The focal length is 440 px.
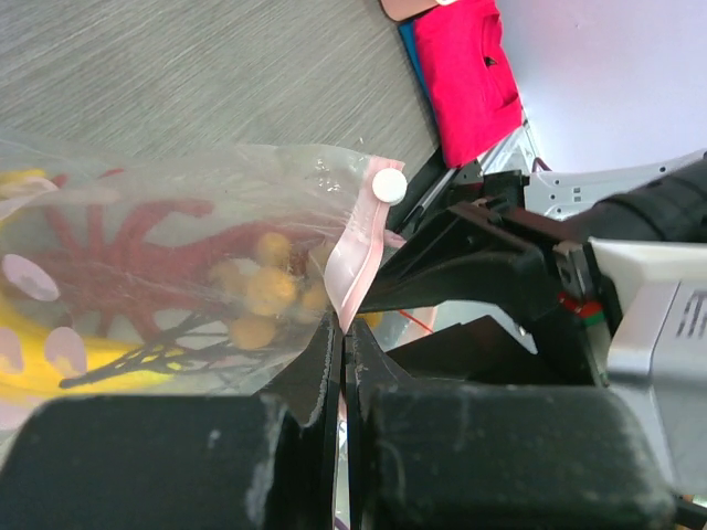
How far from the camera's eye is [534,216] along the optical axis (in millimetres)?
181

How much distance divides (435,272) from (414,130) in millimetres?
493

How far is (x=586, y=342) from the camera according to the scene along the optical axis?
14.8cm

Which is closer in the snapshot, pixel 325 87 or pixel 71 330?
pixel 71 330

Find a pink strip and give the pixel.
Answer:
(355,260)

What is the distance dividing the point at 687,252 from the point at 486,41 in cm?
67.3

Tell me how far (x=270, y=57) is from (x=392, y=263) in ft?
1.152

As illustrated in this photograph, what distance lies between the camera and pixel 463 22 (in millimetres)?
619

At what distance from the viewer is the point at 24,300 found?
0.974ft

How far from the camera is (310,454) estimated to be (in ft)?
0.158

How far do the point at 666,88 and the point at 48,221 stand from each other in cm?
84.8

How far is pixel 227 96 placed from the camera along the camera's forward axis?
1.426 feet

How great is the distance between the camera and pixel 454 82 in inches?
24.59

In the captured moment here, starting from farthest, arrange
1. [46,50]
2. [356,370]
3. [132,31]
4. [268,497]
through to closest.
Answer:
[132,31], [46,50], [356,370], [268,497]

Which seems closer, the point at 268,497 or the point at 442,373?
the point at 268,497

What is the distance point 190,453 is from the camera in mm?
31

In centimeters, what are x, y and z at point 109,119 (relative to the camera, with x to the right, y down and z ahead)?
(-20.8, -12.6, 36.5)

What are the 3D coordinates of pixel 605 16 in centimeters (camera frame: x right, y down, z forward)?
(38.6, -38.6, 65.8)
